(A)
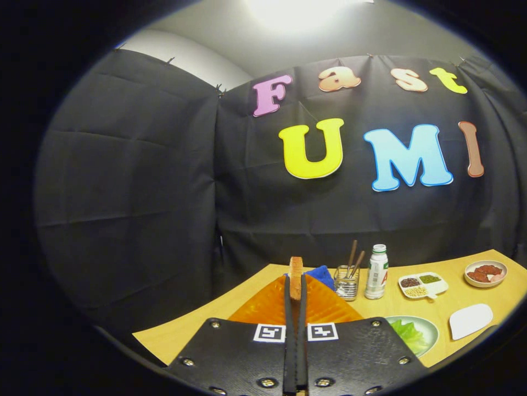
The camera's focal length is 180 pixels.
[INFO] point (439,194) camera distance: 44.0 centimeters
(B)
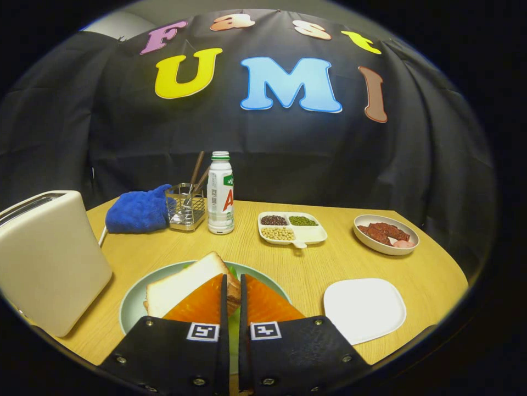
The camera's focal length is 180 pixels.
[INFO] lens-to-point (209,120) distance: 56.7 centimeters
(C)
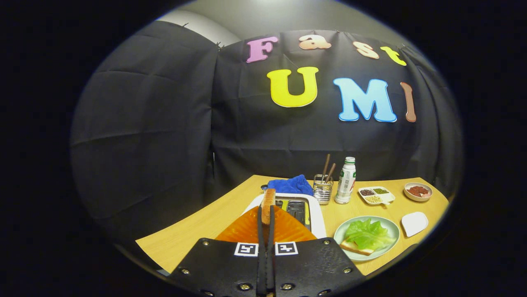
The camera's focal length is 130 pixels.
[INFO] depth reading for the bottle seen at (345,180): 41.0 centimeters
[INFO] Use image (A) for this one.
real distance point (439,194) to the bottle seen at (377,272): 45.1 centimeters
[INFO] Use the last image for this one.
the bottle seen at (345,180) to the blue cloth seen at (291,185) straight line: 21.2 centimeters
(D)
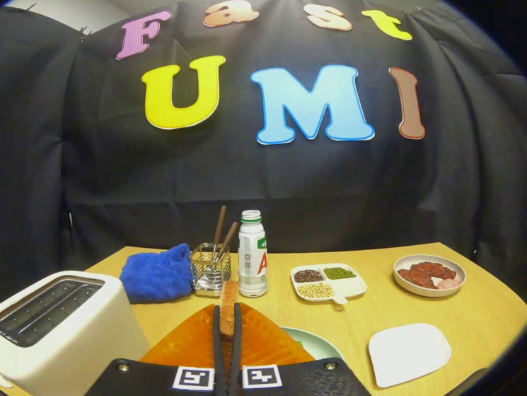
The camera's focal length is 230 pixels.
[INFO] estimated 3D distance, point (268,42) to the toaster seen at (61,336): 92.8 centimeters
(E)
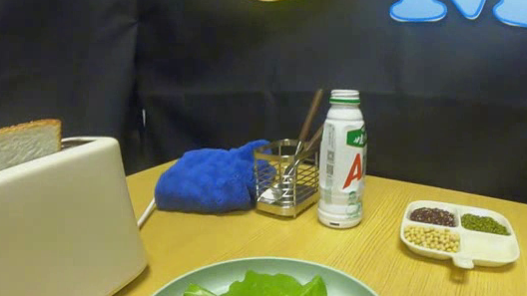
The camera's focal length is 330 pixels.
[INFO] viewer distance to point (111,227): 27.4 centimeters
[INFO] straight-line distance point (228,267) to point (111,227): 12.0 centimeters
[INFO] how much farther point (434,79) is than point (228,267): 25.3 centimeters
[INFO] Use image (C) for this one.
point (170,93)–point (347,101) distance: 98.7 centimeters
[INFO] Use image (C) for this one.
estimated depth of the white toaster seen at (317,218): 16.1 centimeters
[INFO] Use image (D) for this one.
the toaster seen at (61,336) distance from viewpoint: 9.1 centimeters
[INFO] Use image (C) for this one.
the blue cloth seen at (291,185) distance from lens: 51.6 centimeters
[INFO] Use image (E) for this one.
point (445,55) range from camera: 51.8 centimeters
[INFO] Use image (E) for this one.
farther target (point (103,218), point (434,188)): point (434,188)
